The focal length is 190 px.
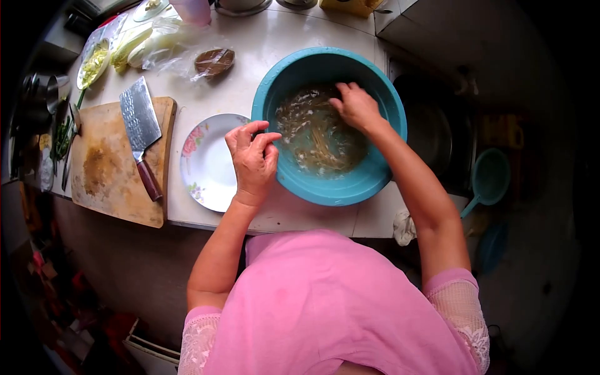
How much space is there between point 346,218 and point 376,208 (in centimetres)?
9.0

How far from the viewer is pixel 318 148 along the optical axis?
0.403m

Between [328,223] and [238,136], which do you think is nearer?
[238,136]

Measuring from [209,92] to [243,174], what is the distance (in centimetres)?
25.8

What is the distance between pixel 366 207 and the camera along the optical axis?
486mm

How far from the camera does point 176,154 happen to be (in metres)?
0.383

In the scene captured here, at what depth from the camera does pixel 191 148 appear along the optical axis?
359 mm

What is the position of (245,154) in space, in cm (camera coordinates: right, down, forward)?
(-7.0, -5.7, 26.2)

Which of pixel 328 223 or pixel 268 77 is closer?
pixel 268 77

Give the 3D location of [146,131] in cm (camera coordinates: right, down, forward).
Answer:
(-34.7, -14.9, 33.1)

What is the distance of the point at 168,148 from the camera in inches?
14.49

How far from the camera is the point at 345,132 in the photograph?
0.411m

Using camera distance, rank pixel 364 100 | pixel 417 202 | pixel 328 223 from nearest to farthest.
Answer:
pixel 417 202, pixel 364 100, pixel 328 223

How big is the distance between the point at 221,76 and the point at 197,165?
8.54 inches

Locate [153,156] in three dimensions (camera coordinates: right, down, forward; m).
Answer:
(-0.326, -0.090, 0.351)

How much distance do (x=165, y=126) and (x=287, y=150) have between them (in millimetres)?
286

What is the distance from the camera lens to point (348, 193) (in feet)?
1.121

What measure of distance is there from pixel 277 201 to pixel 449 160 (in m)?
0.739

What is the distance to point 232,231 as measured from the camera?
0.285 meters

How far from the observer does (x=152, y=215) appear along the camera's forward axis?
380 mm

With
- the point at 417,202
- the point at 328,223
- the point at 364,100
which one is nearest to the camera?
the point at 417,202

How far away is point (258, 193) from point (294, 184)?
63mm

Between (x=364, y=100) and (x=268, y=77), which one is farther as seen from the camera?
(x=364, y=100)
